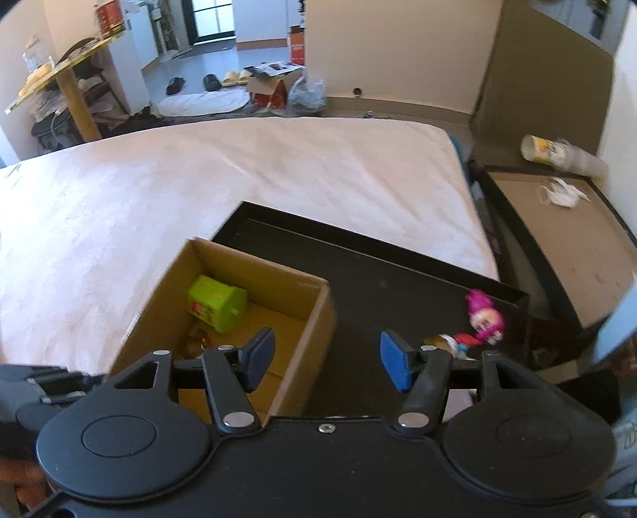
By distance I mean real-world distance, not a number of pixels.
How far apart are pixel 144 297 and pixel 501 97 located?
76.6cm

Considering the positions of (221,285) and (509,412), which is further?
(221,285)

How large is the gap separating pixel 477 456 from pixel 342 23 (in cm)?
150.7

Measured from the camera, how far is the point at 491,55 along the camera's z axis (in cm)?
103.0

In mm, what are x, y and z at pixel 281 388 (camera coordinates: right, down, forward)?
(-34, 93, 204)

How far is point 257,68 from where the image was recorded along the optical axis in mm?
1271

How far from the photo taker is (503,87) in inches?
18.89

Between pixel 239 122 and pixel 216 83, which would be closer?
pixel 239 122

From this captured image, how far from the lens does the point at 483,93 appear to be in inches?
47.20

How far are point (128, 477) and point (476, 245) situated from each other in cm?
43.1

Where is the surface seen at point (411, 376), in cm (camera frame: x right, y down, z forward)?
(2.8, 3.8, 9.1)

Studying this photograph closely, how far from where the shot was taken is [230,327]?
30.7cm

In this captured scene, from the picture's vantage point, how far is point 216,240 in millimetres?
368

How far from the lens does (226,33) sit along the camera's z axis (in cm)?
227.1

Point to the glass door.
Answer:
(211, 18)

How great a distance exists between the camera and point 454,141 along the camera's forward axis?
0.527 metres

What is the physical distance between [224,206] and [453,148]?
0.428 m

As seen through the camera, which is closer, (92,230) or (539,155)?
(92,230)
